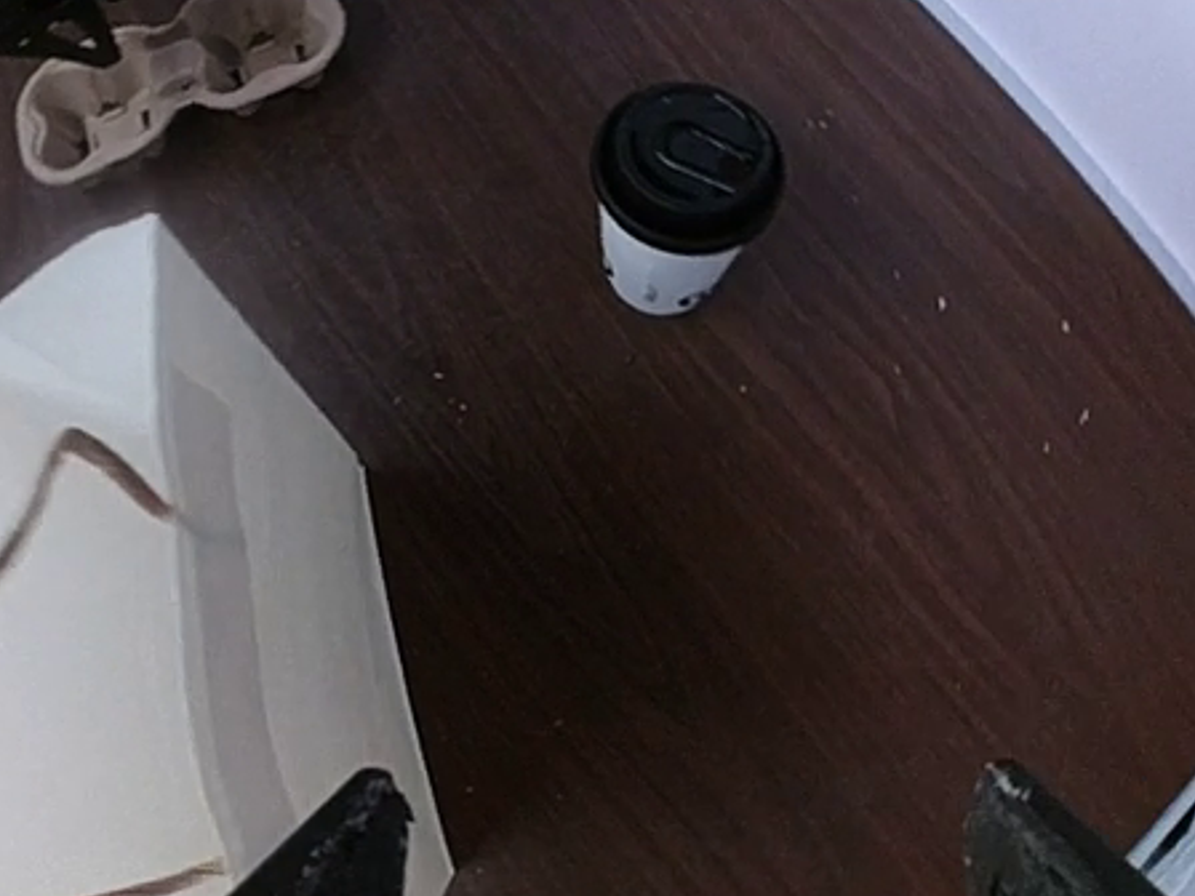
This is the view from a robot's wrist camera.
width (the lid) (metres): 0.085
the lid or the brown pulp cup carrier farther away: brown pulp cup carrier
